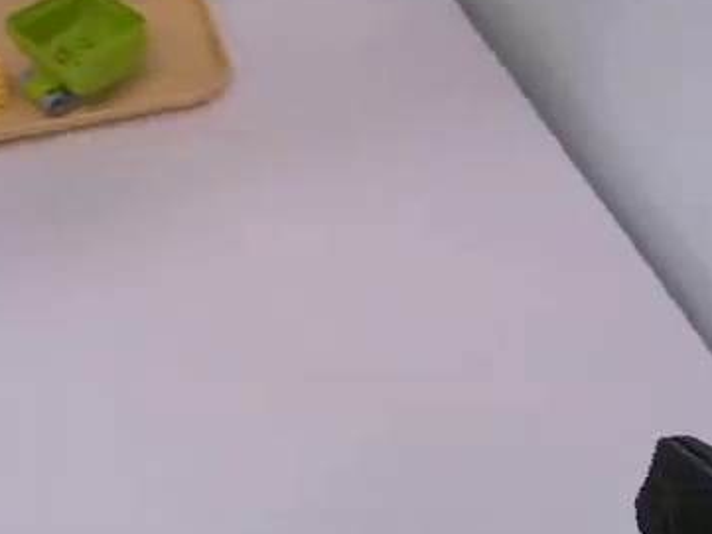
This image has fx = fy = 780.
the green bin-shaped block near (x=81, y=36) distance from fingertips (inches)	16.9
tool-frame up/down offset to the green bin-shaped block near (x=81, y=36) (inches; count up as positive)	-1.8
